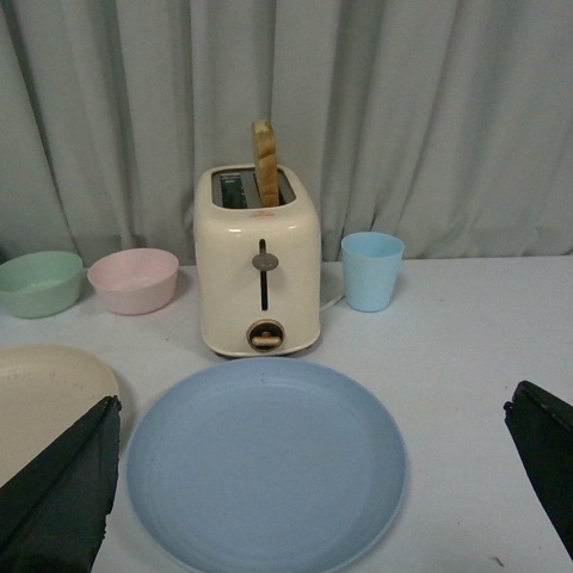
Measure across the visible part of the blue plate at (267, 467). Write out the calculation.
True size ≈ 22.0 cm
Edge pixels: (127, 465), (406, 465)
Size in pixels = 406 - 127 = 279 px
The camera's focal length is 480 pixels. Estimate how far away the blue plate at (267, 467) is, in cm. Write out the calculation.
Depth = focal length · true size / size in pixels = 480 · 22.0 / 279 = 37.8 cm
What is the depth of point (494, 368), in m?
0.51
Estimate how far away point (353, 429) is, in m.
0.42
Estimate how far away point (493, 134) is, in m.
0.61
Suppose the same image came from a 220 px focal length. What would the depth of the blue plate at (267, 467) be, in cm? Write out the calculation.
Depth = focal length · true size / size in pixels = 220 · 22.0 / 279 = 17.3 cm
